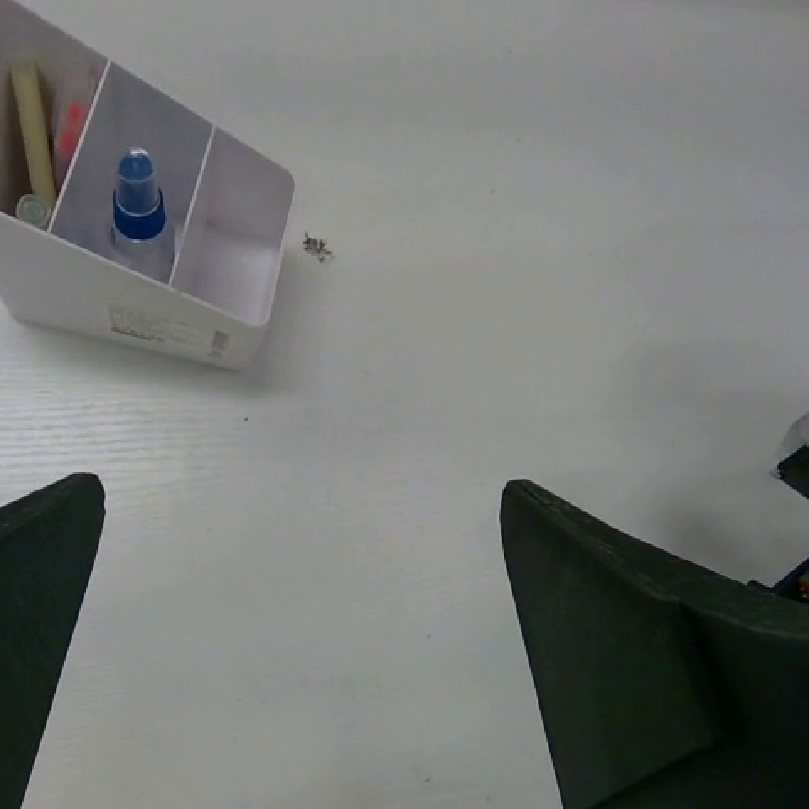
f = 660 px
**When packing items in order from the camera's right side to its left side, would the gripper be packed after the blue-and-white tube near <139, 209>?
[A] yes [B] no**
B

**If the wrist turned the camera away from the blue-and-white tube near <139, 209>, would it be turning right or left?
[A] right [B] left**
A

